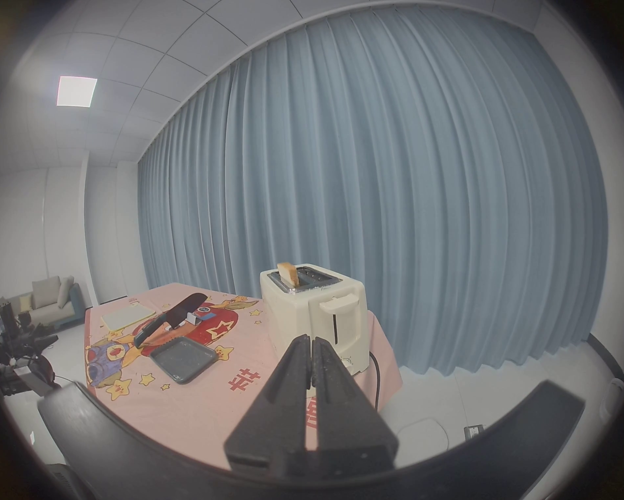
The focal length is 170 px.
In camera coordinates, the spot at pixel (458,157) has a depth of 59.0cm.
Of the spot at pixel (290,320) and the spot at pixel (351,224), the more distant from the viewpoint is the spot at pixel (351,224).
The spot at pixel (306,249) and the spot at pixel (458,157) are 95.7cm apart.
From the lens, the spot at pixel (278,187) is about 104.7cm away.
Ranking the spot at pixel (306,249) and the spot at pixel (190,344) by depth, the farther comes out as the spot at pixel (306,249).
